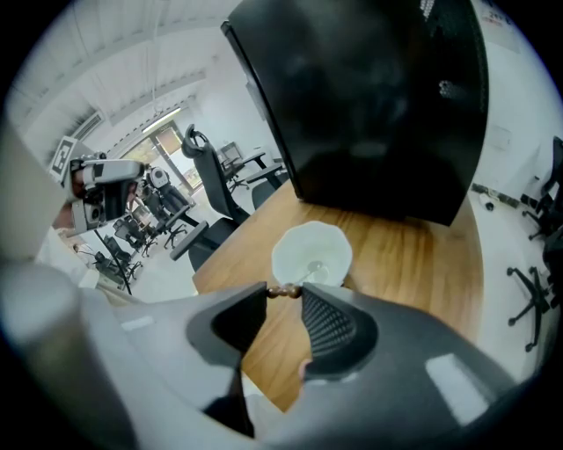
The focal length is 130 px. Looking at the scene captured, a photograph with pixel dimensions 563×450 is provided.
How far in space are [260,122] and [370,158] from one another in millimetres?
2746

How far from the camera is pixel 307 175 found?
0.988 feet

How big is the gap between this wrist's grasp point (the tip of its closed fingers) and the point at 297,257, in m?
0.110

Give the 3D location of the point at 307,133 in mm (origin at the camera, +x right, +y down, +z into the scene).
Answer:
(47, -163, 219)

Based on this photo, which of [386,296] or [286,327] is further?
[286,327]

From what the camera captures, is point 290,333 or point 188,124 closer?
point 290,333

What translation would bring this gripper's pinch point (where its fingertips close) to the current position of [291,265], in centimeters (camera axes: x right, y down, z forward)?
(2.2, 2.0, 9.6)

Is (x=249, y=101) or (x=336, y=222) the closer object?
(x=336, y=222)

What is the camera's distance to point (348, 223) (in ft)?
0.904

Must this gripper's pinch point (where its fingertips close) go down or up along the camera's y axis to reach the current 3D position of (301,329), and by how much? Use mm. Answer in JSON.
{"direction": "down", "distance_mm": 117}

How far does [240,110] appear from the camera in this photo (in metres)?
2.193

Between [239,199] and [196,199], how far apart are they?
7.209 ft

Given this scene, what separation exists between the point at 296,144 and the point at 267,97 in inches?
4.36

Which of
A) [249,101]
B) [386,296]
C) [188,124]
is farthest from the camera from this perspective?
[188,124]

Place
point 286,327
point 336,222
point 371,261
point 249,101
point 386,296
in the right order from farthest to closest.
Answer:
point 249,101 → point 336,222 → point 371,261 → point 286,327 → point 386,296

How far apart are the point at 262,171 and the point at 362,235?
2.240 ft

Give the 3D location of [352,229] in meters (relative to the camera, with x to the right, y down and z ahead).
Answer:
(0.149, 0.020, 0.261)

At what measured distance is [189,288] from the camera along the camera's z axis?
4.681 feet

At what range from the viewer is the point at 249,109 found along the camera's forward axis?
2.083 m

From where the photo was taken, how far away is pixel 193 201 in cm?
323.2

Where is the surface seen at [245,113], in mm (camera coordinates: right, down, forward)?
(-742, -2166, 2205)

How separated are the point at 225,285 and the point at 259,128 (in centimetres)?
285.7

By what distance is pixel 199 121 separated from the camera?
3020mm

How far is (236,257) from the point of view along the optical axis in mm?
331

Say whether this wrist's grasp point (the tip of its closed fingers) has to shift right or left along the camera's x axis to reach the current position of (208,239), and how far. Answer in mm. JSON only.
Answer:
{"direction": "left", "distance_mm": 376}

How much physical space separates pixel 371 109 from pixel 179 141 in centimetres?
501.3

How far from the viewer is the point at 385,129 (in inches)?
5.33
